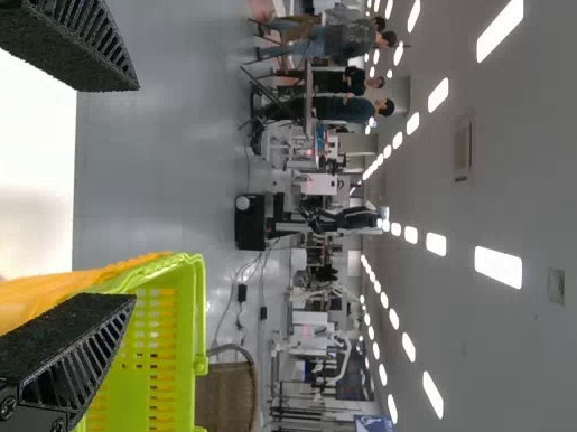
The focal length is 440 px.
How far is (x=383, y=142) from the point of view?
899.7 cm

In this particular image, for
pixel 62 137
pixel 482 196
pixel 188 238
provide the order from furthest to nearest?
1. pixel 482 196
2. pixel 188 238
3. pixel 62 137

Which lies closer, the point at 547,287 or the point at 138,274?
the point at 138,274

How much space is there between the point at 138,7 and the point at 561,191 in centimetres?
316.3

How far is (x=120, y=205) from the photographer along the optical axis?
2.218 meters

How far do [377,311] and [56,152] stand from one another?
357.34 inches

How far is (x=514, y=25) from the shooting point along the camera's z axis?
4040 millimetres

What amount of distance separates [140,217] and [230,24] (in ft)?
8.528

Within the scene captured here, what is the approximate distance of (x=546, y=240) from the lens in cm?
350.7

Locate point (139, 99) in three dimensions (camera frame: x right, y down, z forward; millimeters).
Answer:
(-817, -643, 2376)

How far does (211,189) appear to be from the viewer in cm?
374.1

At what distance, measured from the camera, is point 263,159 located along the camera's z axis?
6.088 meters

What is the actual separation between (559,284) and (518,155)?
4.255 feet

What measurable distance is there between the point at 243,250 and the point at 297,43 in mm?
2616

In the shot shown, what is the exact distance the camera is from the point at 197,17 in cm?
327.4

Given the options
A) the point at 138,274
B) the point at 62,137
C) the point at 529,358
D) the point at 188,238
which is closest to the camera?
the point at 138,274

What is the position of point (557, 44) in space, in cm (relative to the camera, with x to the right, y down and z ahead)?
(209.6, -134.1, 332.9)

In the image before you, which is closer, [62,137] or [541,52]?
[62,137]

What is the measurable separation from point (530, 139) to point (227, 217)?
9.282 ft

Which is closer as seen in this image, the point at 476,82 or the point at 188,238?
the point at 188,238

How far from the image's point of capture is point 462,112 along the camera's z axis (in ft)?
18.301

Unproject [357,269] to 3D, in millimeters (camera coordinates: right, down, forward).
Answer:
(1416, 1078, 9062)

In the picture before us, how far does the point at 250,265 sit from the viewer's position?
212.65 inches
